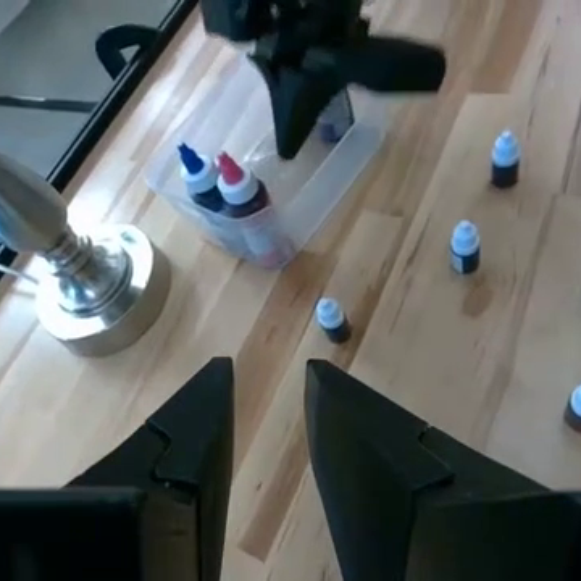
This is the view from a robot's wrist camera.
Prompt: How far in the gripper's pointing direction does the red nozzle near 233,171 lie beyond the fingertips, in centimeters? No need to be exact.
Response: 29 centimeters from the fingertips.

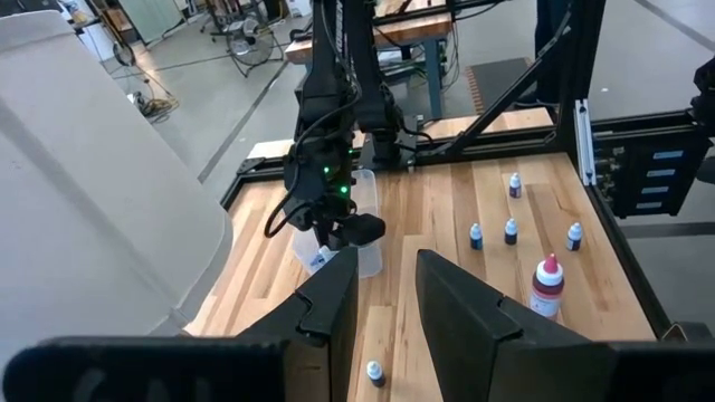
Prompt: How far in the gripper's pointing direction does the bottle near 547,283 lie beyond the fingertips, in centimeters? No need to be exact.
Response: 28 centimeters from the fingertips.

